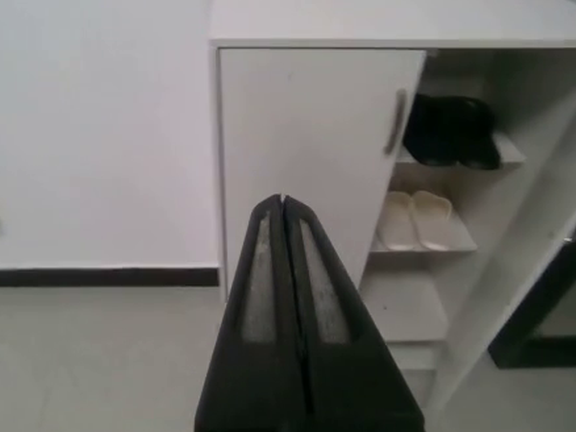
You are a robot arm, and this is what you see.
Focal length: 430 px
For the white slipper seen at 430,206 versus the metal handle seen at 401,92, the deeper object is the white slipper.
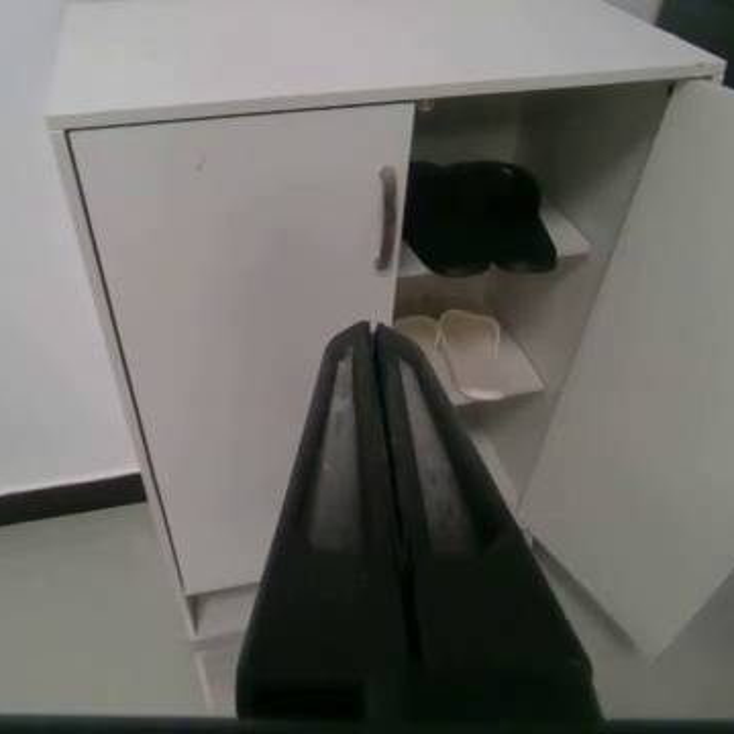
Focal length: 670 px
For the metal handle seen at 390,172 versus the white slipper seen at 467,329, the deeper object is the white slipper.
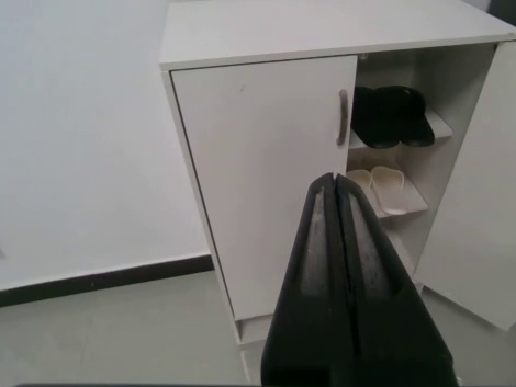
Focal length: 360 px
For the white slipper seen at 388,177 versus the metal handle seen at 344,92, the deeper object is the white slipper.
